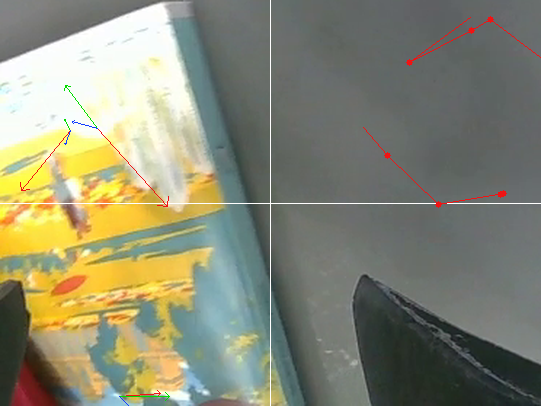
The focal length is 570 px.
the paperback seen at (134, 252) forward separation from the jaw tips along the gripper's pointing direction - 3.7 cm.
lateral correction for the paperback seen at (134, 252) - Left.
